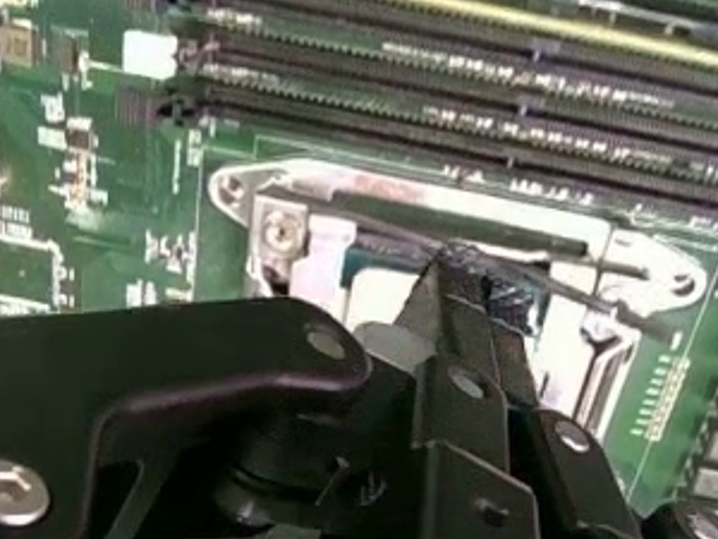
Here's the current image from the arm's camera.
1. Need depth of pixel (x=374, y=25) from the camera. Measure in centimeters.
about 17.7cm
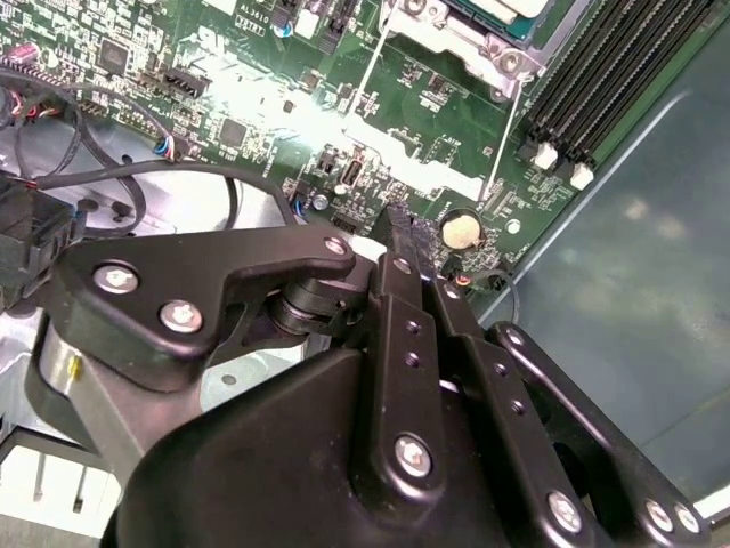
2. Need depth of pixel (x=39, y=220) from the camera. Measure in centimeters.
about 17.6cm
